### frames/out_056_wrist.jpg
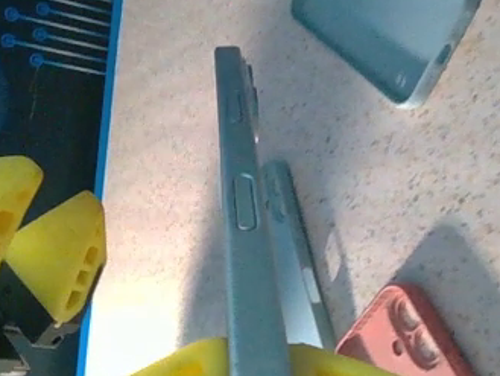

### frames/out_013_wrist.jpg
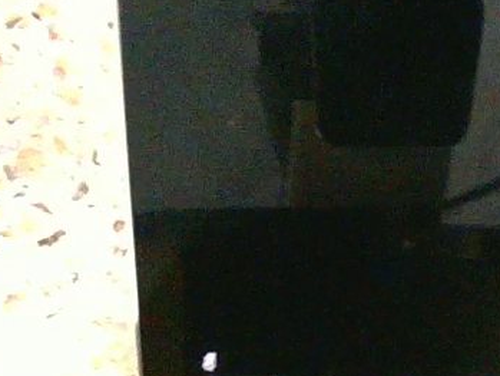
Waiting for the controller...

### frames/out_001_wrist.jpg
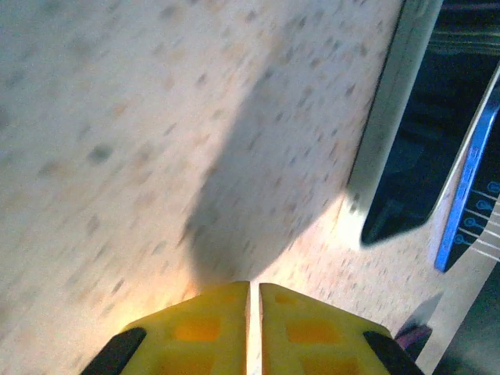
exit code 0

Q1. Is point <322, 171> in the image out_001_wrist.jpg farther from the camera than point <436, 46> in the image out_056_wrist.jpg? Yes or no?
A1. No.

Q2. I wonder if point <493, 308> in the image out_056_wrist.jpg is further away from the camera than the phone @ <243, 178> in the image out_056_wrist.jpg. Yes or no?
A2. Yes.

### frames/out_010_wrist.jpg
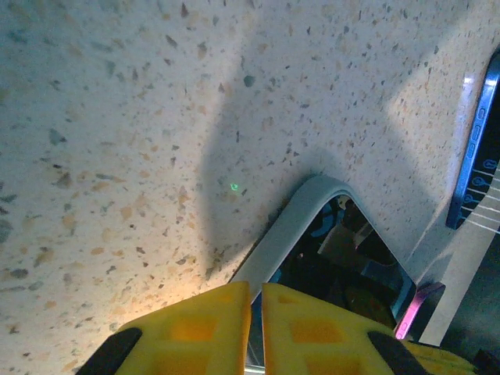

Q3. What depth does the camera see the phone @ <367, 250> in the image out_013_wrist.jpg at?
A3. Approximately 0.087 m.

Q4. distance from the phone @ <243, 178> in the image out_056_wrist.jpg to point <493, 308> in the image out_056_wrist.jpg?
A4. Approximately 0.197 m.

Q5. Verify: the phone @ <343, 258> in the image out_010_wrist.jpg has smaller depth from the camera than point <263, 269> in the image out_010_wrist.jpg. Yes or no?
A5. No.

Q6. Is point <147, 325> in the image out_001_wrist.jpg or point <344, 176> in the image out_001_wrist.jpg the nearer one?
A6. Point <147, 325> in the image out_001_wrist.jpg.

